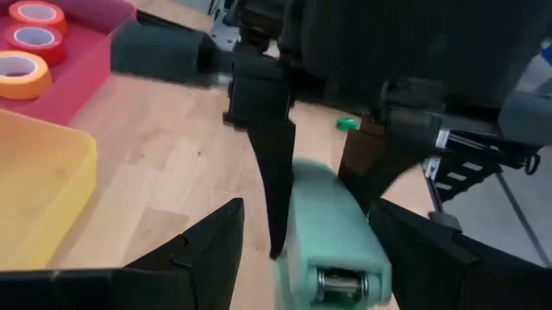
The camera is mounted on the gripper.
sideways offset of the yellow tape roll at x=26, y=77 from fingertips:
left: 31 cm
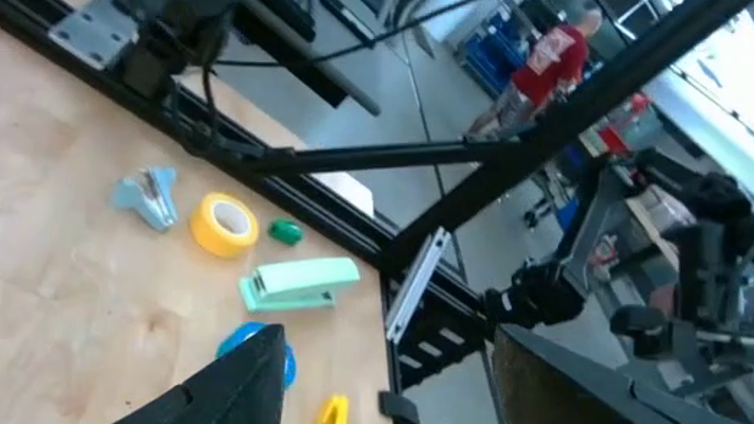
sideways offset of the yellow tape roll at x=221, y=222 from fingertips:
left: 12 cm
